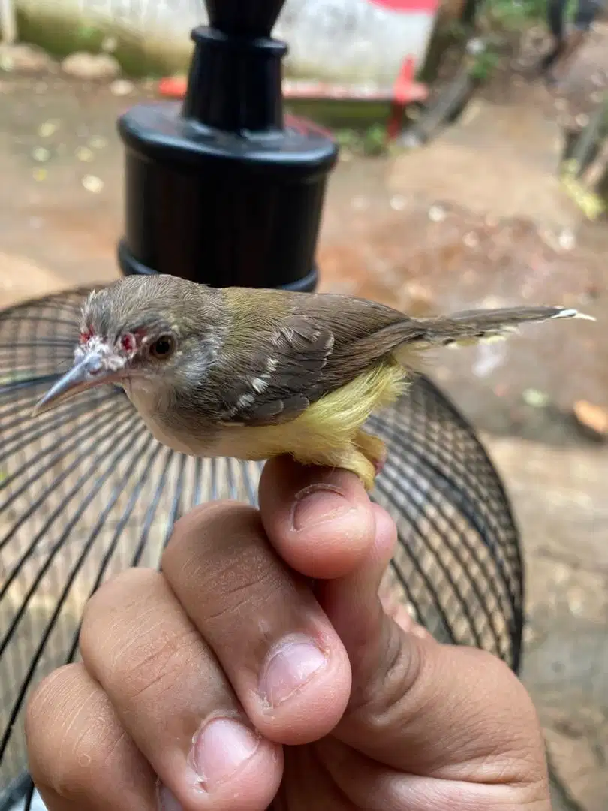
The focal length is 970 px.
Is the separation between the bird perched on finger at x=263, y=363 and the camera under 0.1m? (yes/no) no
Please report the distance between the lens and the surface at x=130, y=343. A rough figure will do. Depth: 18cm.
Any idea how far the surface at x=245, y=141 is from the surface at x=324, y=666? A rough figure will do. Just about 11cm.
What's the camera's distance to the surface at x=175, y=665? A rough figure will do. I'd estimate 18cm.
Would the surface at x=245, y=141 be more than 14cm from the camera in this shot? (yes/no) yes
